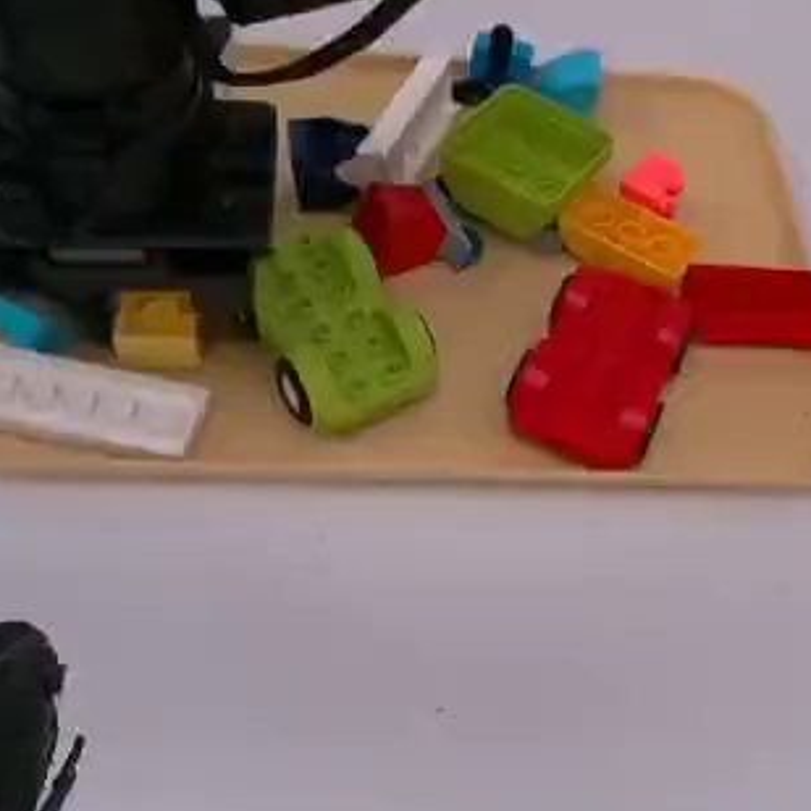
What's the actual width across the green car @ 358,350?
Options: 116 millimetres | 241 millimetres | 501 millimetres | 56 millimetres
56 millimetres
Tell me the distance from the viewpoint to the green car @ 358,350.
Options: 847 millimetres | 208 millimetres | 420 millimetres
420 millimetres
